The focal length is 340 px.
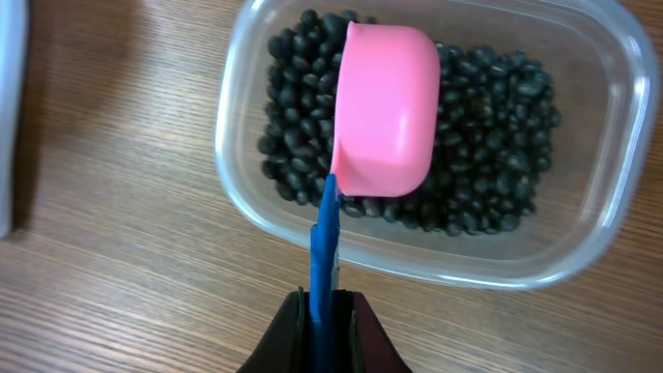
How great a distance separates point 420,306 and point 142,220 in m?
0.190

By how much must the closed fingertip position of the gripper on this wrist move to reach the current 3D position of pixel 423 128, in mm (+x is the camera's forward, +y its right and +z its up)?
(33, 36, 57)

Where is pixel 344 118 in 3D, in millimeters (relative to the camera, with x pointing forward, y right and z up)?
(127, 6, 25)

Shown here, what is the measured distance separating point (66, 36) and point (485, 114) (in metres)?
0.269

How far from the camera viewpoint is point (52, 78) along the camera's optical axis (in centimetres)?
22.8

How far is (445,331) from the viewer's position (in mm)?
205

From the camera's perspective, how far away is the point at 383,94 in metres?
0.126

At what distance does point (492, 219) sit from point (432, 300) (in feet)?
0.230

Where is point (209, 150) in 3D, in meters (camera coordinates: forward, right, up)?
(0.216, -0.076, 0.023)

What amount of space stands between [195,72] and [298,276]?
14.7 cm

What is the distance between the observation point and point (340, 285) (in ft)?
0.690

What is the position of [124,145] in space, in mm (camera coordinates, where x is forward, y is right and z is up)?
(224, -137, 27)

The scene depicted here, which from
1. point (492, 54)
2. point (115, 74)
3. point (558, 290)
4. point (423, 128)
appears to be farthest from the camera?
point (115, 74)

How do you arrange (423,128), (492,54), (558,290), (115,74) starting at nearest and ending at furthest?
(423,128) → (492,54) → (558,290) → (115,74)

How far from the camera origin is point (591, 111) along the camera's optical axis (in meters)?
0.186

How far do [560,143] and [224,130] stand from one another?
182 millimetres

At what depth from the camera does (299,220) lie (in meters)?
0.145

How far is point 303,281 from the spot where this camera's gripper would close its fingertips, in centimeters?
12.4

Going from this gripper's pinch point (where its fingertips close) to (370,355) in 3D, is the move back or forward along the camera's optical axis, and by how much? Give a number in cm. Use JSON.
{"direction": "back", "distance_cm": 3.4}

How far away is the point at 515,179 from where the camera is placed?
0.528 ft

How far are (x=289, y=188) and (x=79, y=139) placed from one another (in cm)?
17.0

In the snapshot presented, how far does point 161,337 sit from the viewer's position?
0.230 meters

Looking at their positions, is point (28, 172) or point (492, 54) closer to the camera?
point (492, 54)

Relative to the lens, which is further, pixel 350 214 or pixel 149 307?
pixel 149 307

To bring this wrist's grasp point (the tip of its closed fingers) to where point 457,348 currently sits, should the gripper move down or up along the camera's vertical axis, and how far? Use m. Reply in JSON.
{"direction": "down", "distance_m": 0.065}

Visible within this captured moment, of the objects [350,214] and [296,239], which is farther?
[350,214]

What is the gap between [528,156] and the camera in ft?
0.529
